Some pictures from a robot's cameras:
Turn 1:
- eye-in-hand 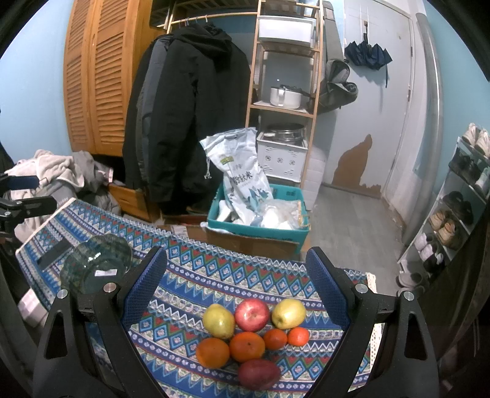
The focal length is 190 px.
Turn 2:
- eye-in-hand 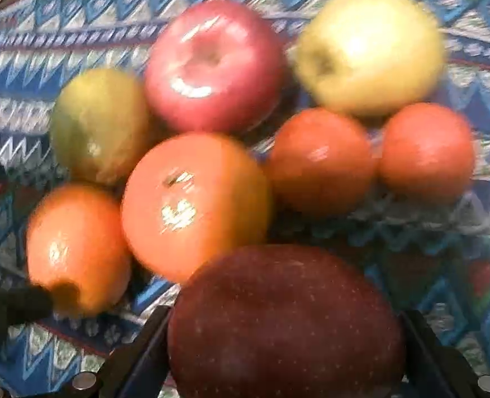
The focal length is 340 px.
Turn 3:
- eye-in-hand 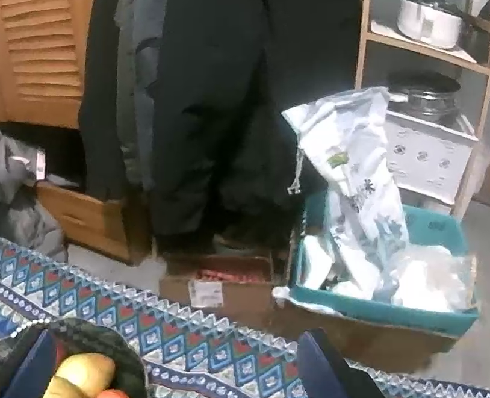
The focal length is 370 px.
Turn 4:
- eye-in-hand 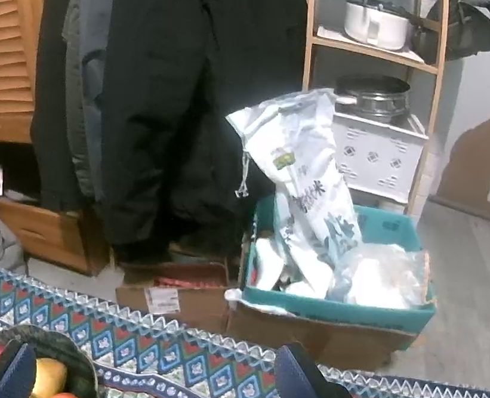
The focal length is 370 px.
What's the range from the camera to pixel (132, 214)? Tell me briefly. Its depth is about 65.1 centimeters.
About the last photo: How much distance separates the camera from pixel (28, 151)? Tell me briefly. Looks like 97.5 centimeters.
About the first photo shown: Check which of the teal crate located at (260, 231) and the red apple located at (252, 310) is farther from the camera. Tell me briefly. The teal crate lies farther out.
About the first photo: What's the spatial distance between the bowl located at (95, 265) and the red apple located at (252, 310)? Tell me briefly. Roughly 43.9 centimeters.
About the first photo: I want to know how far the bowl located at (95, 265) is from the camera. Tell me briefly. Roughly 39.9 centimeters from the viewpoint.
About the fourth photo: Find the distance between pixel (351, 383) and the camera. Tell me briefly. 40.0 centimeters.
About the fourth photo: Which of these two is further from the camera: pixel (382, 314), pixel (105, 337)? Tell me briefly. Pixel (382, 314) is more distant.
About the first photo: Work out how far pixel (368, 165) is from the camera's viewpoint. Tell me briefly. Around 138.5 centimeters.
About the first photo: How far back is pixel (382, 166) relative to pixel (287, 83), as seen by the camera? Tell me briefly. Something like 47.0 centimeters.
